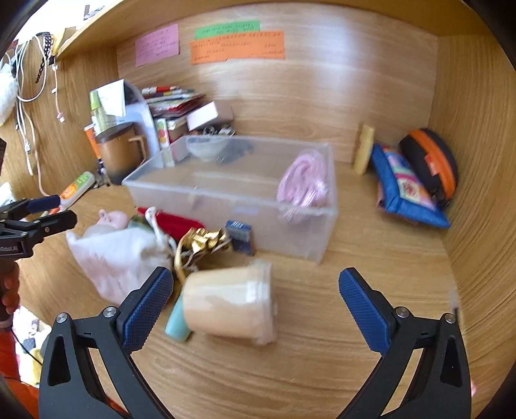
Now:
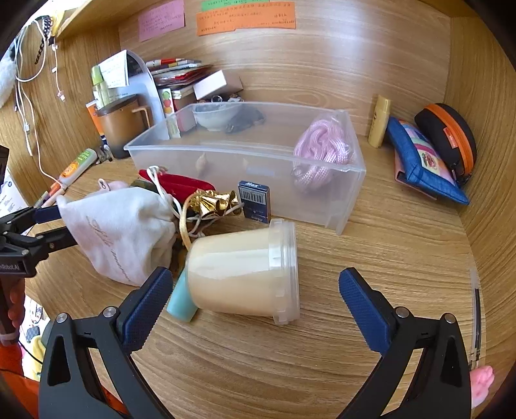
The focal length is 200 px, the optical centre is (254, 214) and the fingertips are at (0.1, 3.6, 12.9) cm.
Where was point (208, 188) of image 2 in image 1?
[199, 226]
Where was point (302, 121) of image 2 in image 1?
[289, 152]
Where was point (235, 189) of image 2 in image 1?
[223, 227]
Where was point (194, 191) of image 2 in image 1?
[187, 231]
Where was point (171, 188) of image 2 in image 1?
[167, 228]
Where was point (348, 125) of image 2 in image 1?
[330, 160]
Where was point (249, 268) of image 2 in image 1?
[233, 299]
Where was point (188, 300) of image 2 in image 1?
[183, 323]
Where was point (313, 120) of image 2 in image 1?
[298, 154]
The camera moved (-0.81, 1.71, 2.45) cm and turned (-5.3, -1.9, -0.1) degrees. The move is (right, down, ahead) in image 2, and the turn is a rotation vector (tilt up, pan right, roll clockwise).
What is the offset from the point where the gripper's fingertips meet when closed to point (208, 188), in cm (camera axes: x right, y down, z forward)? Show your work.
In image 1: (199, 226)
Lens distortion: too large to triangulate
Estimated depth ≈ 17.0 cm
Right of the camera = (x − centre x) × depth ÷ focal length = (208 − 254) × 17.0 ÷ 200 = -3.9 cm
Down from the camera = (y − centre y) × depth ÷ focal length = (188 − 214) × 17.0 ÷ 200 = -2.2 cm
From the fingertips = (right, down, depth) − fingertips = (-3.9, -2.2, 17.0) − (0.1, 3.6, 12.9) = (-4.0, -5.8, 4.1) cm
Between the fingers? no
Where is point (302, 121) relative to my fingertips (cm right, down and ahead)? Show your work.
In image 1: (289, 152)
Lens distortion: too large to triangulate
Estimated depth ≈ 26.6 cm
Right of the camera ≈ 7.0 cm
Down from the camera ≈ -13.7 cm
From the fingertips = (right, down, depth) − fingertips = (7.0, -13.7, 26.6) − (0.1, 3.6, 12.9) = (6.9, -17.3, 13.7) cm
Between the fingers? no
